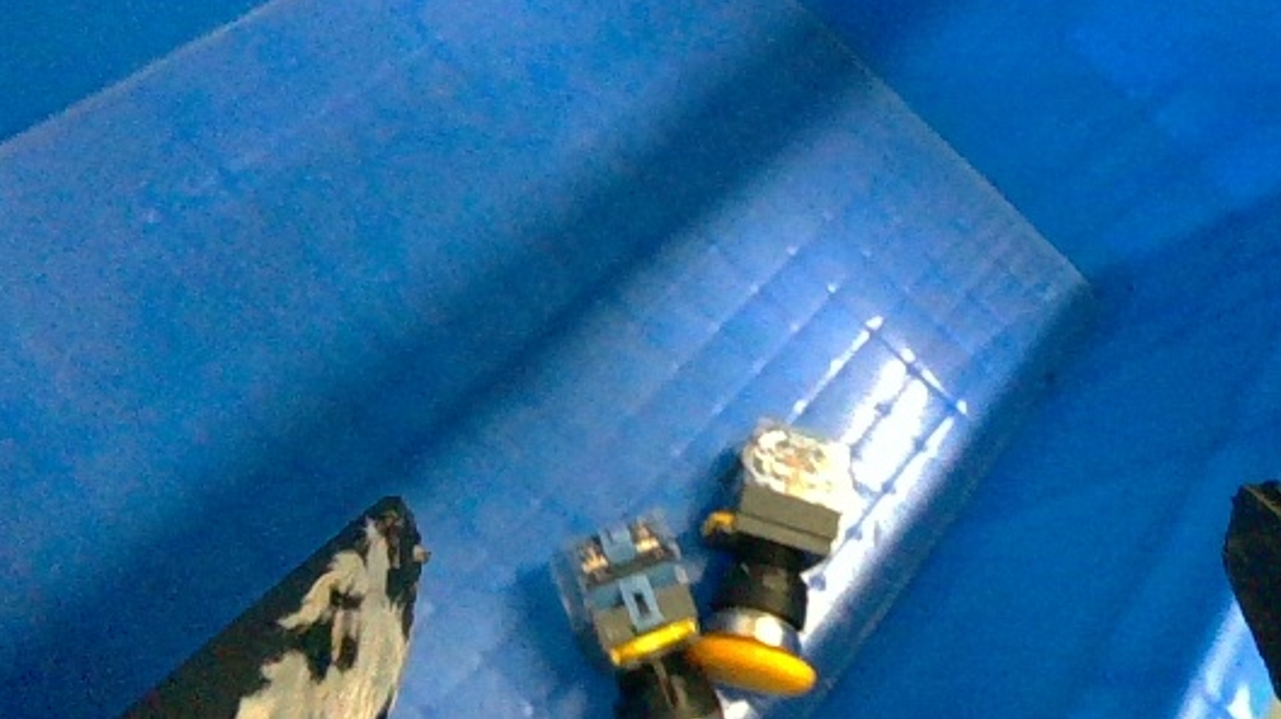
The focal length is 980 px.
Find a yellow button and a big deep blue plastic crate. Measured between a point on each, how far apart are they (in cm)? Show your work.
Yellow button: pixel (734, 659), depth ≈ 26.9 cm
Big deep blue plastic crate: pixel (923, 100), depth ≈ 40.4 cm
Gap in the image plane ≈ 19.8 cm
Depth gap = 40.4 - 26.9 = 13.5 cm
Straight-line distance = sqrt(gap in the image plane^2 + depth gap^2) = sqrt(19.8^2 + 13.5^2) = 24.0 cm
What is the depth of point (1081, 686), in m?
0.195
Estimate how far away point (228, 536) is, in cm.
27.2
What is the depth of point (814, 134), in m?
0.392
